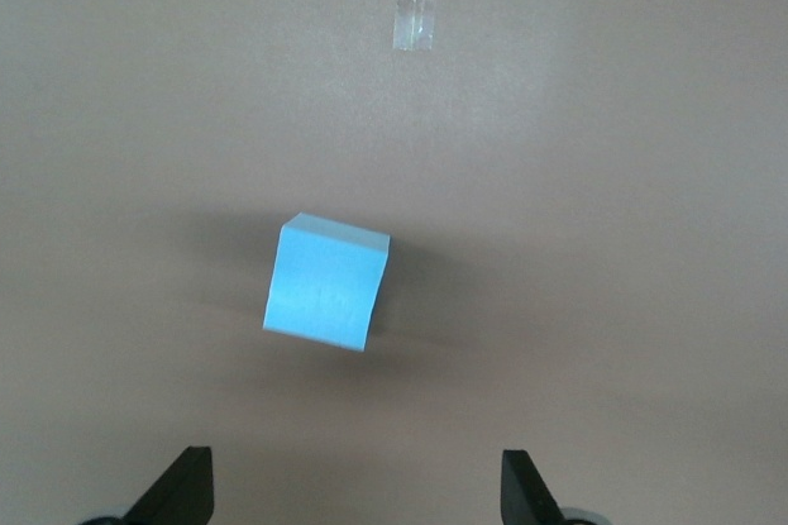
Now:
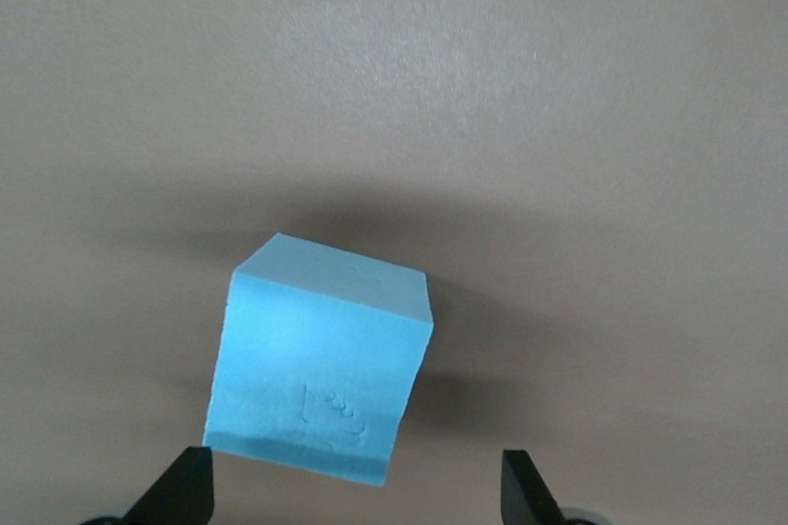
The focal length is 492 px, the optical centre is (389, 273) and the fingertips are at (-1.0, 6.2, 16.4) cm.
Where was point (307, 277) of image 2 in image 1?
[319, 231]
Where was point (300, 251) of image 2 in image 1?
[315, 220]
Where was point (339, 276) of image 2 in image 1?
[337, 233]
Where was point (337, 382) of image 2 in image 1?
[337, 284]
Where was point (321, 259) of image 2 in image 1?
[326, 227]
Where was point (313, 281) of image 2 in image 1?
[322, 233]
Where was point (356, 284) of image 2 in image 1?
[346, 237]
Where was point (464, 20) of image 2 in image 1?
[411, 84]
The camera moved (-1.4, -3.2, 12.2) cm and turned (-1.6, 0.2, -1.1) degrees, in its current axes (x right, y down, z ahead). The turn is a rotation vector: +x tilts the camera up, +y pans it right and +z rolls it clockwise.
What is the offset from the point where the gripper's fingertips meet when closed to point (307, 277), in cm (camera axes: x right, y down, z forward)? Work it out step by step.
In image 1: (319, 231)
Lens distortion: small
With the camera's turn undone = (319, 231) rotated by (1.6, -0.2, 1.1) degrees = (318, 216)
Shift in y = 216 - 277 = -61 px
Pixels from centre = 216 - 273 = -57 px
Depth = (focal length · move down - pixels from centre · move ahead) / shift = (492 · (-3.2) - (-57) · 12.2) / (-61) = (-1574.4 - (-695.4)) / (-61) = -879 / (-61) = 14.4 cm
Right of the camera = (x - centre x) · depth / focal length = (307 - 389) · 14.4 / 492 = -2.4 cm
Down from the camera = (y - centre y) · depth / focal length = (277 - 273) · 14.4 / 492 = 0.1 cm
Offset = (right, down, depth) - fingertips = (-2.4, 0.1, 14.4) - (-1.0, 6.2, 16.4) = (-1.4, -6.1, -2.0) cm
Between the fingers? no
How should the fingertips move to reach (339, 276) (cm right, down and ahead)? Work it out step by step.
In image 1: (337, 233)
Lens distortion: small
With the camera's turn undone = (337, 233) rotated by (1.6, -0.2, 1.1) degrees = (336, 218)
Shift in y = 218 - 276 = -58 px
Pixels from centre = 218 - 273 = -55 px
Depth = (focal length · move down - pixels from centre · move ahead) / shift = (492 · (-3.2) - (-55) · 12.2) / (-58) = (-1574.4 - (-671)) / (-58) = -903.4 / (-58) = 15.6 cm
Right of the camera = (x - centre x) · depth / focal length = (339 - 389) · 15.6 / 492 = -1.6 cm
Down from the camera = (y - centre y) · depth / focal length = (276 - 273) · 15.6 / 492 = 0.1 cm
Offset = (right, down, depth) - fingertips = (-1.6, 0.1, 15.6) - (-1.0, 6.2, 16.4) = (-0.6, -6.1, -0.8) cm
Between the fingers? no
